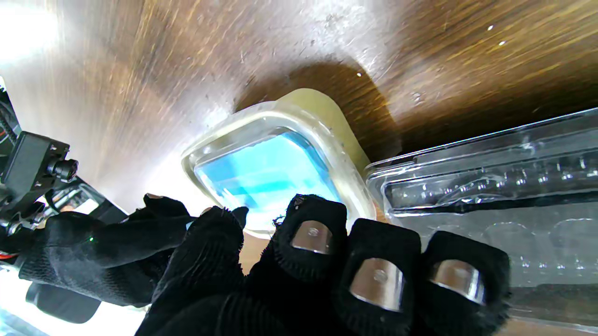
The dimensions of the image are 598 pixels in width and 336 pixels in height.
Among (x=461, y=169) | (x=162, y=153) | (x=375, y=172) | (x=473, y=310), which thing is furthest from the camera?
(x=162, y=153)

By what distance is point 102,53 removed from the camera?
0.256 m

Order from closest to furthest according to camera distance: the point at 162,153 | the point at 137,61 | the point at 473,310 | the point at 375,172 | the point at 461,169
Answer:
the point at 473,310 → the point at 461,169 → the point at 375,172 → the point at 137,61 → the point at 162,153

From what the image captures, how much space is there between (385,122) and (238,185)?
0.428 ft

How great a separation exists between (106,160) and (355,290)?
23.07 inches

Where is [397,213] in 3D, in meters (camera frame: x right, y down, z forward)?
(0.061, 0.020, 0.148)

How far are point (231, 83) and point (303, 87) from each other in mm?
64

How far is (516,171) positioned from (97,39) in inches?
13.36

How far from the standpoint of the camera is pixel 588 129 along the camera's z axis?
87 mm

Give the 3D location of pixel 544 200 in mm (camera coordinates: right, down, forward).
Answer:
(101, 9, 101)

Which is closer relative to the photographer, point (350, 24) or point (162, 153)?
point (350, 24)

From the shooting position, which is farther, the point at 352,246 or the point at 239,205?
the point at 239,205

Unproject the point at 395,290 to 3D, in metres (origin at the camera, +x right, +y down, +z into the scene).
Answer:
(0.033, 0.036, 0.082)

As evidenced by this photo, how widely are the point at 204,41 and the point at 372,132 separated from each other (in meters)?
0.138

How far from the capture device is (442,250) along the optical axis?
3.58 inches

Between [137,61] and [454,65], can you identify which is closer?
[454,65]

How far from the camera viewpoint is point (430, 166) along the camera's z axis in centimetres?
12.4

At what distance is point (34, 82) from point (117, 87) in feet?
0.817

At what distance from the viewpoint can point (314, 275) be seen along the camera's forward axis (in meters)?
0.091

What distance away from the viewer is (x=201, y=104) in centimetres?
24.0

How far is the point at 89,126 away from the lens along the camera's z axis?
0.418 metres

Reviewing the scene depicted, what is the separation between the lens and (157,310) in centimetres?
8.5

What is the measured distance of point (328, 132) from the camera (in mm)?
141
